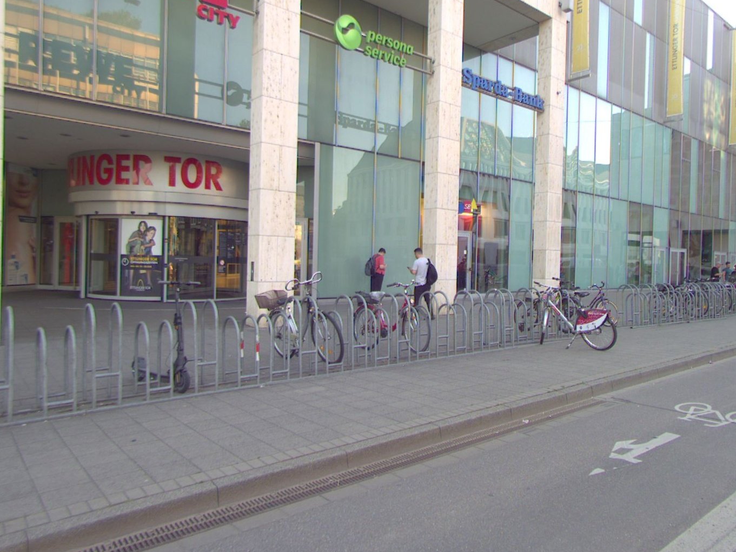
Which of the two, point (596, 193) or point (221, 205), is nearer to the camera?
point (221, 205)

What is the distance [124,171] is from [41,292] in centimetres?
581

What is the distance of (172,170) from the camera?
15.2 meters

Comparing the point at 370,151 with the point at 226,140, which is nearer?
the point at 226,140

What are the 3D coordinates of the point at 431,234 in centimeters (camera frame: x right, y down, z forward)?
(169, -107, 1418)

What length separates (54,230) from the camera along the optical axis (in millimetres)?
19289

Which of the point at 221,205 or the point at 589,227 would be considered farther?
the point at 589,227

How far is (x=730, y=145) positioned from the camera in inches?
1405

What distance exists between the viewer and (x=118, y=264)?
51.0 ft

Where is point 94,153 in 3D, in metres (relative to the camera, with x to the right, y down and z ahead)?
(-7.70, -3.32, 15.26)

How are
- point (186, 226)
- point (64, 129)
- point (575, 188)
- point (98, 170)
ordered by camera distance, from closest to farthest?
point (64, 129)
point (98, 170)
point (186, 226)
point (575, 188)

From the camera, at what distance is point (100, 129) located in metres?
13.0

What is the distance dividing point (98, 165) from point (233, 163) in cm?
366

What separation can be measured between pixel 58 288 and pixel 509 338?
16457 millimetres

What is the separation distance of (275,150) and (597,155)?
19246 millimetres

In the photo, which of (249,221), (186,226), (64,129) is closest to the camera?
(249,221)

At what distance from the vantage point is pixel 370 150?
16.7m

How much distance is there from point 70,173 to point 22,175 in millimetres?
4015

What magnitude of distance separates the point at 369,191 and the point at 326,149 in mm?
1946

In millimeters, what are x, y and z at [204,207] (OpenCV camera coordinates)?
(-4760, -1921, 15783)

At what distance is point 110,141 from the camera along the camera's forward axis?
14269 mm

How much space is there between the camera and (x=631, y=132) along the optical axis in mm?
27088

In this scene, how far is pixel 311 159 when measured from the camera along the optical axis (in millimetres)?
16200
